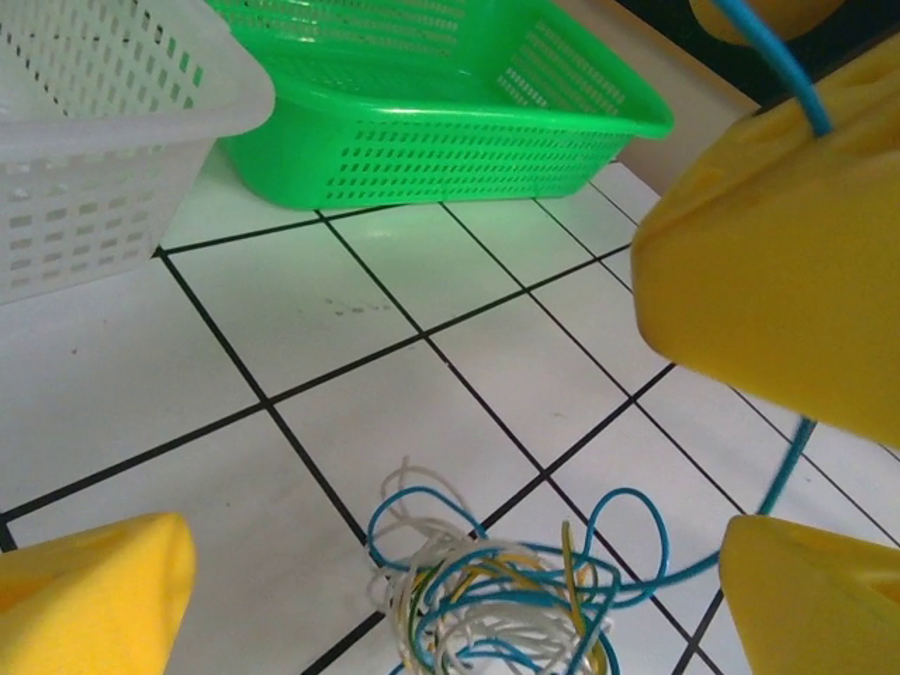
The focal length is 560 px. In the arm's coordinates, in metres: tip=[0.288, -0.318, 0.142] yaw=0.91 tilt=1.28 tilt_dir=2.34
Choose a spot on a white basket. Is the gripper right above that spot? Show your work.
White basket: at (120, 90)
Going straight down, the gripper lands: below the picture
Offset right in the picture ≈ -0.139 m
Offset up in the picture ≈ 0.223 m
Picture right, in the arm's axes = (cos(yaw), sin(yaw)) = (cos(0.91), sin(0.91)) = (0.614, 0.790)
Picture up, in the arm's axes = (-sin(yaw), cos(yaw)) = (-0.790, 0.614)
Move = offset right × picture right + offset up × picture up = -0.139 × (0.614, 0.790) + 0.223 × (-0.790, 0.614) = (-0.262, 0.027) m
Goal = tip + move = (0.288, -0.318) + (-0.262, 0.027) = (0.026, -0.291) m
Distance to move = √((-0.262)² + 0.027²) = 0.263 m
Lined up (within 0.02 m)? 0.263 ≥ 0.02, so no
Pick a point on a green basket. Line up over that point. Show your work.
Green basket: at (485, 125)
Going straight down, the gripper lands: below the picture
Offset right in the picture ≈ 0.035 m
Offset up in the picture ≈ 0.261 m
Picture right, in the arm's axes = (cos(yaw), sin(yaw)) = (cos(0.91), sin(0.91)) = (0.614, 0.790)
Picture up, in the arm's axes = (-sin(yaw), cos(yaw)) = (-0.790, 0.614)
Move = offset right × picture right + offset up × picture up = 0.035 × (0.614, 0.790) + 0.261 × (-0.790, 0.614) = (-0.185, 0.188) m
Goal = tip + move = (0.288, -0.318) + (-0.185, 0.188) = (0.103, -0.130) m
Distance to move = √((-0.185)² + 0.188²) = 0.264 m
Lined up before moving (within 0.02 m)? 0.264 ≥ 0.02, so no
